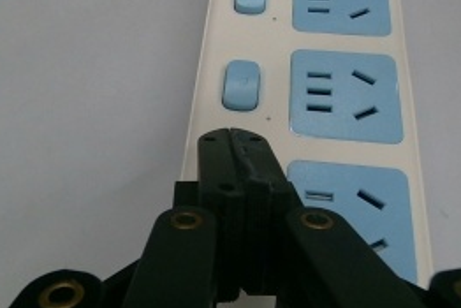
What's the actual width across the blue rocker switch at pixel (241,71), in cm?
About 1.1 cm
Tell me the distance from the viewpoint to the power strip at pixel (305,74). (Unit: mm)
About 126 mm
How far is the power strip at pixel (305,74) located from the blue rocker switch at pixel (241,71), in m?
About 0.021 m
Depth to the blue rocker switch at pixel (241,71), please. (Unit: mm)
About 126 mm
